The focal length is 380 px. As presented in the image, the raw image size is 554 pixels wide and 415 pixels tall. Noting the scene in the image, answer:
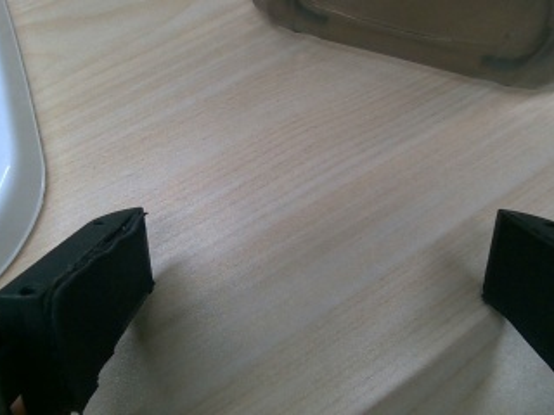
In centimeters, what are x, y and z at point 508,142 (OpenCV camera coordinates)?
(7.7, -2.2, 12.3)

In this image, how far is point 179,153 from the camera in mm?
122

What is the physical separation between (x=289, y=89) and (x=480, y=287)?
0.09 metres

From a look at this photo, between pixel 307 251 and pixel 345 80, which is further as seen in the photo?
pixel 345 80

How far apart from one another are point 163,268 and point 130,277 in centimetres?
2.6

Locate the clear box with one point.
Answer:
(438, 40)

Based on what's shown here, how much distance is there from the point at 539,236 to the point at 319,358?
2.25 inches

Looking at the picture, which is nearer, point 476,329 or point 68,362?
point 68,362

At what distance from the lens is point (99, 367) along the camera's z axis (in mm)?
70

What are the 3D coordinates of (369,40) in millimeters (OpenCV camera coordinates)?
(35, -64, 142)

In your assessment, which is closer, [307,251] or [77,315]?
[77,315]

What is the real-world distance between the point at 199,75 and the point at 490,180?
0.10 m

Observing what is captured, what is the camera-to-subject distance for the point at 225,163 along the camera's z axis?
0.394ft

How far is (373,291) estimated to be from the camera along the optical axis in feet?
0.34

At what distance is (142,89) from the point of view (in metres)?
0.13

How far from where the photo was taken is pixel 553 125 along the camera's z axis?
4.96 inches

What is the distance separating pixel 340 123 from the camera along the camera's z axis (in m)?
0.13

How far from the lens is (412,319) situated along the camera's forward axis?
99 millimetres
